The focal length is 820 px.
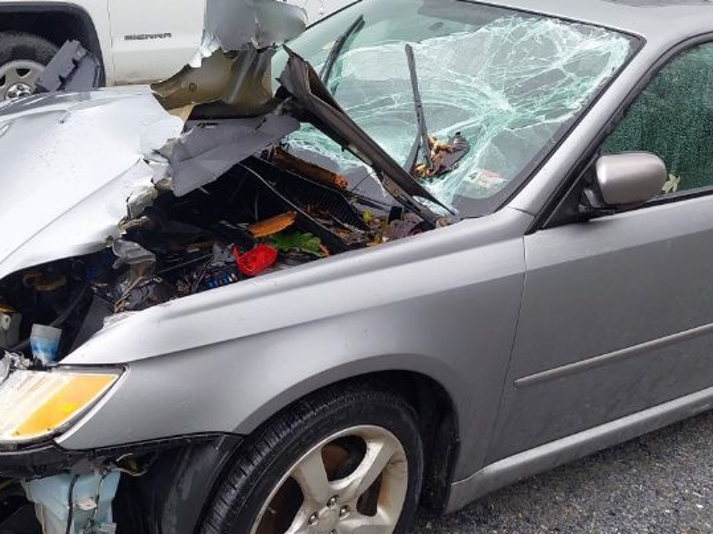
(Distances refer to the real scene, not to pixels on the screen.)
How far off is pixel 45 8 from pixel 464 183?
417 centimetres

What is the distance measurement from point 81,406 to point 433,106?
1628 millimetres

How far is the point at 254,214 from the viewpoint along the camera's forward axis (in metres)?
2.58

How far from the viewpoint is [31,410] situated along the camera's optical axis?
180 cm

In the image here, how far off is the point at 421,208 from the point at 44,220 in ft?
3.49

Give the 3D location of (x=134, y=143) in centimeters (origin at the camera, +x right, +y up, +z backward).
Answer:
(-71, 40, -261)

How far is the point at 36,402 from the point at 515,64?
1953 mm

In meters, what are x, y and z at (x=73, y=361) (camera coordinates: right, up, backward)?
(-0.65, -0.22, -1.85)

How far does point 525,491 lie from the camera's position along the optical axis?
3.10m

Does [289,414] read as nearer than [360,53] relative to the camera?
Yes

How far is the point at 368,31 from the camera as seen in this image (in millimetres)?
3380

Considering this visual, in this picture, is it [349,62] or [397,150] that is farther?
[349,62]

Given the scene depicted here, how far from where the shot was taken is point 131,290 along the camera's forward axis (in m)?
2.12

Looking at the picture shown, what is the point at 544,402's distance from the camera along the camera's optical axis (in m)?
2.61

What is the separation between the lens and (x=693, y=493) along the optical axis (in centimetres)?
324

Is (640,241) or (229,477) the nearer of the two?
(229,477)

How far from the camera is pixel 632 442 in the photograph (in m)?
3.55

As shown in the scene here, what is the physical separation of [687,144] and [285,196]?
1.39m

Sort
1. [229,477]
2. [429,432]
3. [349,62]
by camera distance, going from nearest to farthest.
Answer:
[229,477], [429,432], [349,62]

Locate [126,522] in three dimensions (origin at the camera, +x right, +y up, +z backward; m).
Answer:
(-0.60, -0.66, -2.10)

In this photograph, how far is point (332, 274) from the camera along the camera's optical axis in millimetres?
2136

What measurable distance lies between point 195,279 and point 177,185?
11.4 inches

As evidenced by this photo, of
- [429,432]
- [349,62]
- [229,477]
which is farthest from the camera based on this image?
[349,62]
